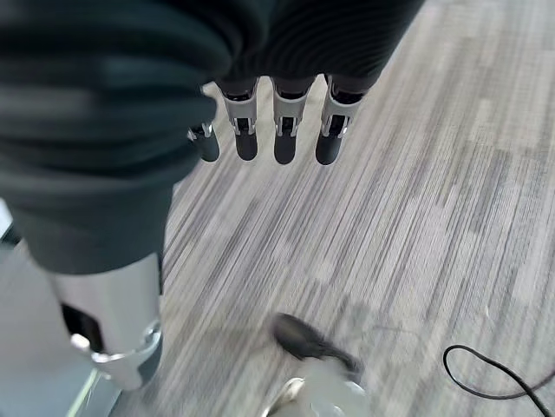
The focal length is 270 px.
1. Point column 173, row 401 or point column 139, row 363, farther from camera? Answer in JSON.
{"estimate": "point column 173, row 401"}
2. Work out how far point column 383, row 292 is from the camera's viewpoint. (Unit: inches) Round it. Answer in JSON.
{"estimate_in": 22}
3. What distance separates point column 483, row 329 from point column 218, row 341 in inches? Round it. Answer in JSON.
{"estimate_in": 21}
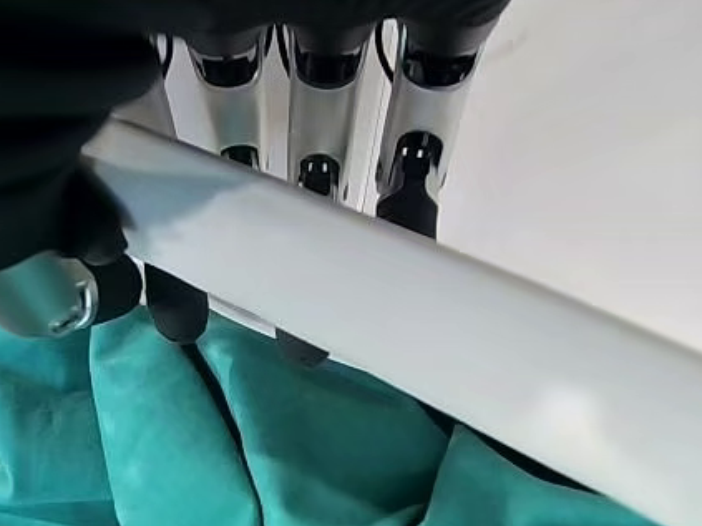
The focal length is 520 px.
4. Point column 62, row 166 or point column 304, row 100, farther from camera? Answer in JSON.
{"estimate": "point column 304, row 100"}
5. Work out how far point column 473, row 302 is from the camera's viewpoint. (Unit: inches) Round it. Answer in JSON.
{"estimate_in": 3}
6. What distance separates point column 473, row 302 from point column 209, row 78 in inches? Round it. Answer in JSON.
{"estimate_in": 4}
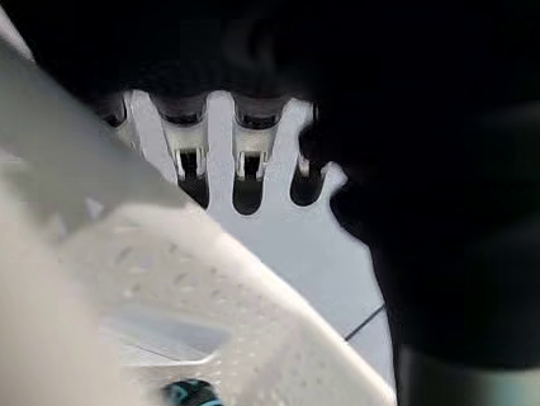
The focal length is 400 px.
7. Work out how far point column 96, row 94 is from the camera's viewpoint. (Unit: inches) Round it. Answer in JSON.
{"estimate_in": 4}
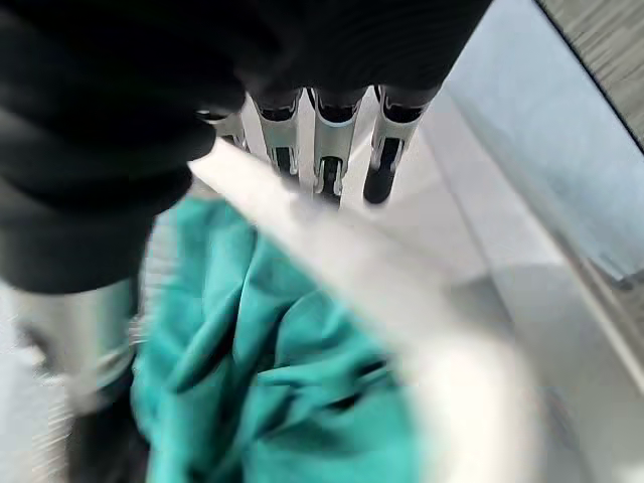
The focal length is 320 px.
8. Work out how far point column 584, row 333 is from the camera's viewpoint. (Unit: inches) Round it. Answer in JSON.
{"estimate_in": 5}
